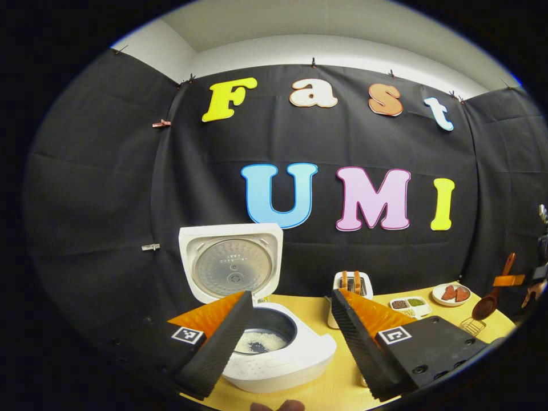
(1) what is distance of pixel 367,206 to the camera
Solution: 706 millimeters
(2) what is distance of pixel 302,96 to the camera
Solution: 753 millimeters
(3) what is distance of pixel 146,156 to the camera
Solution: 751 millimeters
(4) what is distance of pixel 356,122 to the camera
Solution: 710 millimeters
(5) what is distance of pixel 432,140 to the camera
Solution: 617 millimeters
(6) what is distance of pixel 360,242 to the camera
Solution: 714 millimeters
